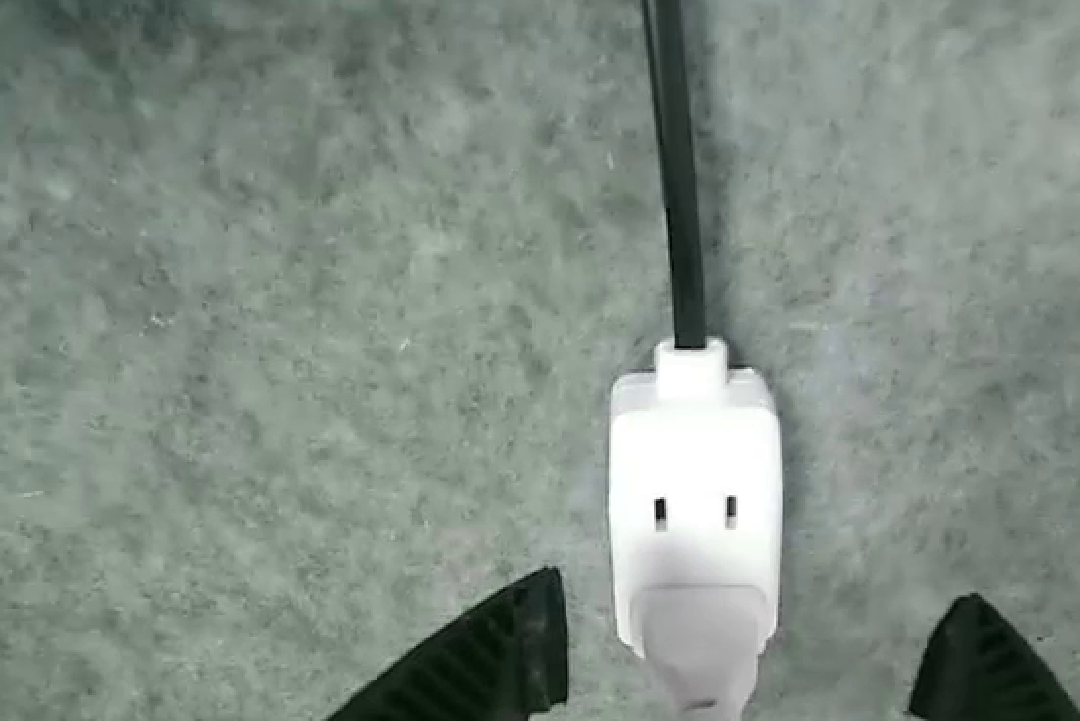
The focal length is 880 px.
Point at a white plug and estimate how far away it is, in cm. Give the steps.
Pixel: (696, 431)
Edge pixels: (613, 569), (778, 569)
Span in pixels = 778 - 613 = 165 px
True span ~ 2.9 cm
Distance from the camera = focal length * true span / span in pixels = 880 * 2.9 / 165 = 15.5 cm
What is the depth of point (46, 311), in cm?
15.5
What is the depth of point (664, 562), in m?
0.155
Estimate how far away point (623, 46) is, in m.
0.139
